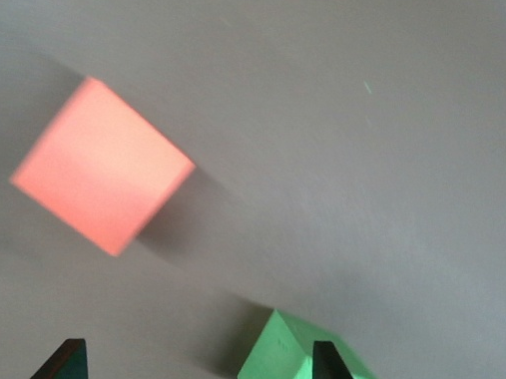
<question>Would a block dropped immediately to the image-right of the orange block at (99, 168) crowd the space between the orange block at (99, 168) and the green block at (274, 376)? Return JSON.</question>
<answer>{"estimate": "yes"}</answer>
<question>If this photo were flipped top to bottom, would the green block at (274, 376) appear to the right or left of the orange block at (99, 168)? Return JSON.</question>
<answer>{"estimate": "right"}</answer>
